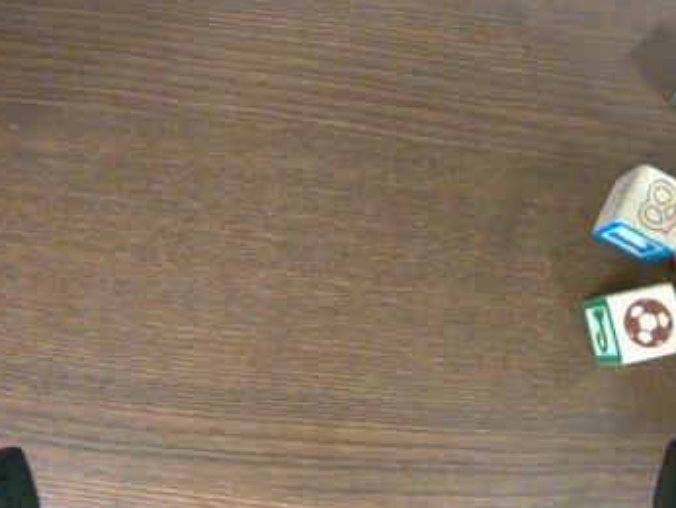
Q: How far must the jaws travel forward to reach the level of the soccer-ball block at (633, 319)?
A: ~6.4 inches
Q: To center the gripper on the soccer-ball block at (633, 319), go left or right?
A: Right
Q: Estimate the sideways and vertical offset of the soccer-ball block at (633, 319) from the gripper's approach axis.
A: 4.8 inches to the right, 2.9 inches down
